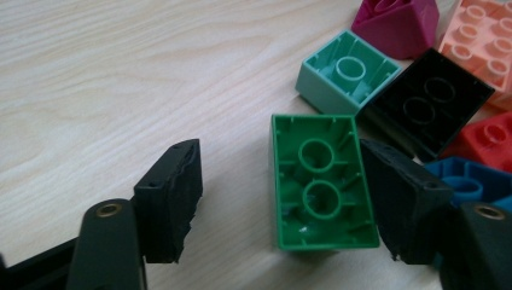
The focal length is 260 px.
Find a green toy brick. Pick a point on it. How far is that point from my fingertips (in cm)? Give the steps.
Where the fingertips would meet: pixel (278, 162), depth ≈ 11.4 cm
Green toy brick: pixel (347, 70), depth ≈ 12.0 cm
Ahead = object depth − fingertip depth = 12.0 − 11.4 = 0.6 cm
Right of the fingertips ≈ 3.2 cm
Down from the fingertips ≈ -4.2 cm
Distance = √(ahead² + right² + down²) = √(0.6² + 3.2² + (-4.2)²) = 5.3 cm
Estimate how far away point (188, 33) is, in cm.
14.9
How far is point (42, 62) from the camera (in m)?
0.136
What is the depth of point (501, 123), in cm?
10.8
